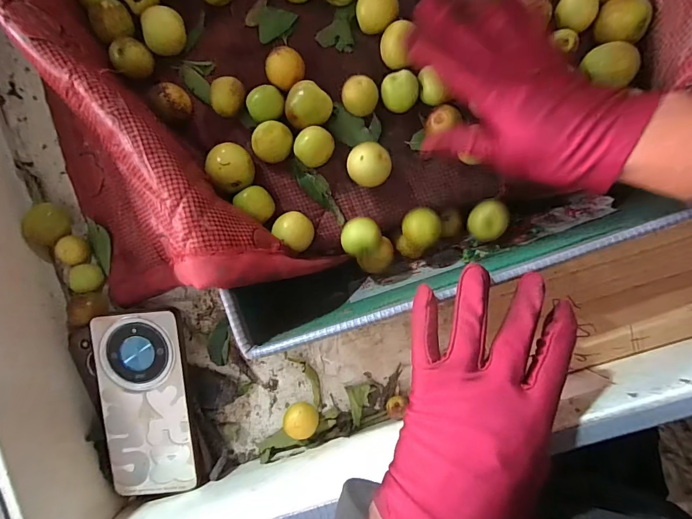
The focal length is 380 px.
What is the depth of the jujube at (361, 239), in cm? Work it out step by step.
Opposite edges: (340, 237), (381, 237)
Physical size across the line of sight ≈ 3.7 cm
Apparent size = 381 - 340 = 41 px
Depth = focal length × physical size / apparent size = 380 × 3.7 / 41 = 34.3 cm
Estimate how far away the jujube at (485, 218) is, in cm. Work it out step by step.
Opposite edges: (488, 199), (488, 242)
Physical size across the line of sight ≈ 4.1 cm
Apparent size = 242 - 199 = 43 px
Depth = focal length × physical size / apparent size = 380 × 4.1 / 43 = 36.2 cm
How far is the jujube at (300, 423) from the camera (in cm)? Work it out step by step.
Opposite edges: (301, 401), (300, 440)
Physical size across the line of sight ≈ 3.6 cm
Apparent size = √((301 - 300)² + (440 - 401)²) = 39 px
Depth = focal length × physical size / apparent size = 380 × 3.6 / 39 = 35.1 cm
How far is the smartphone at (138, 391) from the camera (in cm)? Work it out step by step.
Opposite edges: (132, 313), (158, 494)
Physical size across the line of sight ≈ 16.6 cm
Apparent size = √((158 - 132)² + (494 - 313)²) = 183 px
Depth = focal length × physical size / apparent size = 380 × 16.6 / 183 = 34.5 cm
